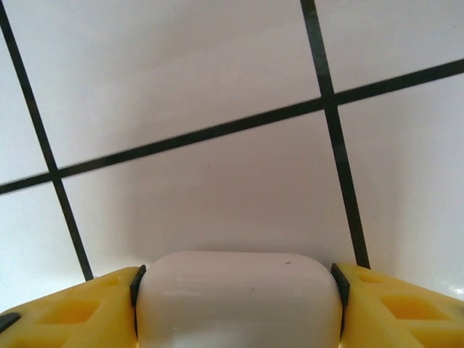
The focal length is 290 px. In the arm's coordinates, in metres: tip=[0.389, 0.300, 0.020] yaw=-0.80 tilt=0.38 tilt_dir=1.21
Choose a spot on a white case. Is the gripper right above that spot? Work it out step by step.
White case: pixel (238, 301)
Spot straight below the gripper: (238, 282)
Gap right in the image ≈ 0.003 m
Gap up in the image ≈ 0.004 m
Image right, in the arm's axes = (cos(yaw), sin(yaw)) = (cos(-0.80), sin(-0.80)) = (0.697, -0.717)
Image up, in the arm's axes = (-sin(yaw), cos(yaw)) = (0.717, 0.697)
Move = gap right × image right + gap up × image up = 0.003 × (0.697, -0.717) + 0.004 × (0.717, 0.697) = (0.005, 0.001) m
Goal = tip + move = (0.389, 0.300) + (0.005, 0.001) = (0.394, 0.301) m
Length of the move = √(0.005² + 0.001²) = 0.005 m
Lined up (within 0.02 m)? 0.005 < 0.02, so yes
